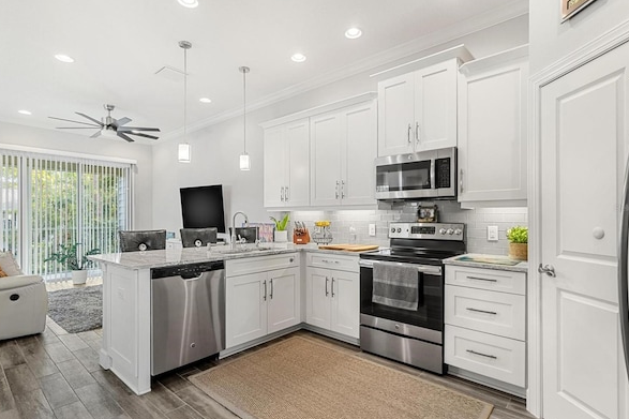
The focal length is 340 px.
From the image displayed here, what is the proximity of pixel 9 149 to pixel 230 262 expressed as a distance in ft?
18.6

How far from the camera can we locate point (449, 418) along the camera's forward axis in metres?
2.17

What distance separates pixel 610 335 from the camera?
5.70 ft

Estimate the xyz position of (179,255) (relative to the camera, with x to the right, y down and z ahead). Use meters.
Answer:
(-1.20, 0.41, 3.03)

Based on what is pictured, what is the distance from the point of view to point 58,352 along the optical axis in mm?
3212

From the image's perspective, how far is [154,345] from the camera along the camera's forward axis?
8.41 feet

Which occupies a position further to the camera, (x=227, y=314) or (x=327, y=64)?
(x=327, y=64)

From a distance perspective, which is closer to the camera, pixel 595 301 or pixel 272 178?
pixel 595 301

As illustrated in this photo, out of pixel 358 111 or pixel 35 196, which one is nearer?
pixel 358 111

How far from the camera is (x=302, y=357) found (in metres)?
3.09

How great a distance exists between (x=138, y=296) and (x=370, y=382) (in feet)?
6.05

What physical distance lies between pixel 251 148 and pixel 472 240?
346 centimetres

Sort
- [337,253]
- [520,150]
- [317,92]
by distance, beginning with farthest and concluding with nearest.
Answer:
[317,92]
[337,253]
[520,150]

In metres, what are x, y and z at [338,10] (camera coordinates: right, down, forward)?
(0.20, -1.71, 2.94)

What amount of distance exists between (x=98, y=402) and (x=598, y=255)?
10.5 feet

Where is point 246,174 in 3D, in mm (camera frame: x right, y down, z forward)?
(-1061, -556, 5354)

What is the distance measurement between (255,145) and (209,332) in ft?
10.1

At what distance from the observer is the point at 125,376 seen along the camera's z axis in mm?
2611

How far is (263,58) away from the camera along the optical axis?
383 cm

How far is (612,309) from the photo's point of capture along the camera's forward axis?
5.67ft

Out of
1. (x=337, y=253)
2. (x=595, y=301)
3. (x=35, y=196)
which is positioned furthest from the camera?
(x=35, y=196)

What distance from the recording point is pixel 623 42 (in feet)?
5.45

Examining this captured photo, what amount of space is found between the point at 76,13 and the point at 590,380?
4498 millimetres
